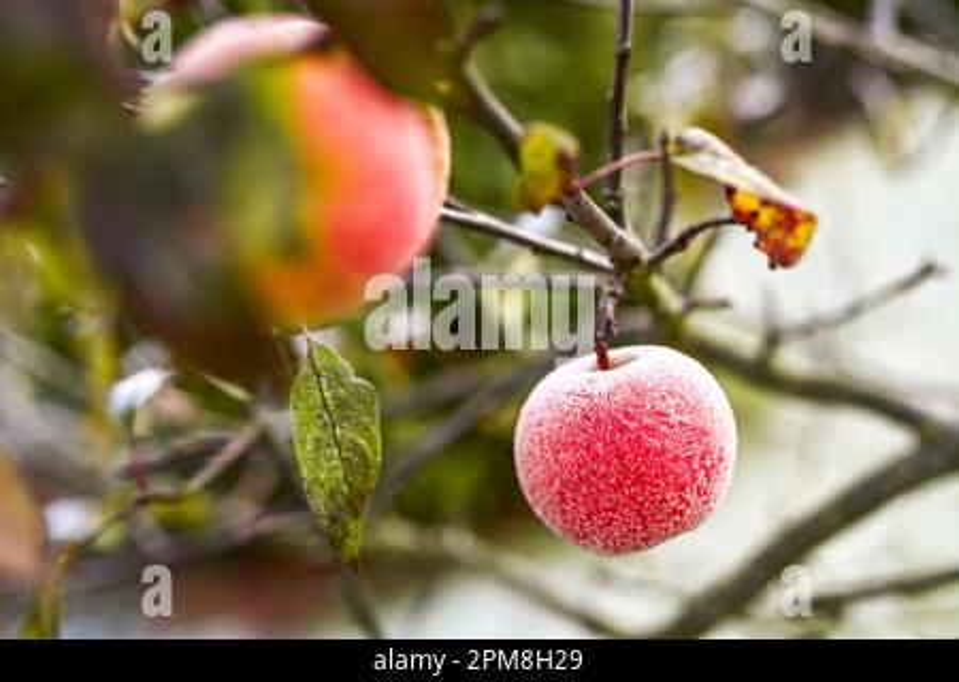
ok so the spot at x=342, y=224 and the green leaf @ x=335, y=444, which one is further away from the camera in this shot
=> The green leaf @ x=335, y=444.
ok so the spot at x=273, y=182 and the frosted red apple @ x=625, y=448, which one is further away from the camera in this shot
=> The frosted red apple @ x=625, y=448.
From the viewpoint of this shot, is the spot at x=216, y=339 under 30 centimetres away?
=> No.
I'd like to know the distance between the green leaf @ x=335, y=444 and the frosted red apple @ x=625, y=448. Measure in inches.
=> 4 inches.
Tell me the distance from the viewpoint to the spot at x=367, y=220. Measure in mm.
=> 512 millimetres.
